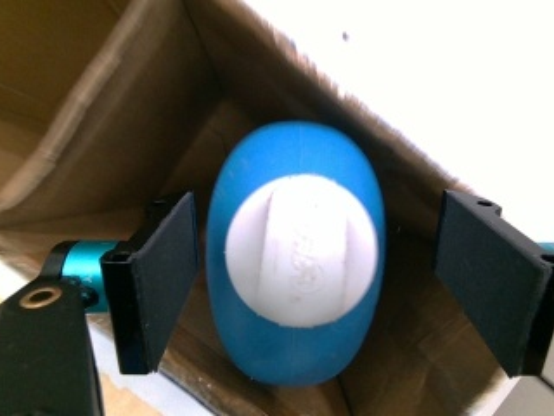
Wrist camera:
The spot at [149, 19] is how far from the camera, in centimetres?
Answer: around 11.5 centimetres
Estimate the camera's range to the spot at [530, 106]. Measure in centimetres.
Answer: around 27.2 centimetres
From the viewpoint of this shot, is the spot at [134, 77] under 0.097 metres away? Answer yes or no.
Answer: no
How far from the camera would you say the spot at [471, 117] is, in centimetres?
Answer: around 27.2 centimetres
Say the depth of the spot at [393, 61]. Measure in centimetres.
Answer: around 27.0 centimetres
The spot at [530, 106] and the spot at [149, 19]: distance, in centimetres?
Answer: around 27.6 centimetres
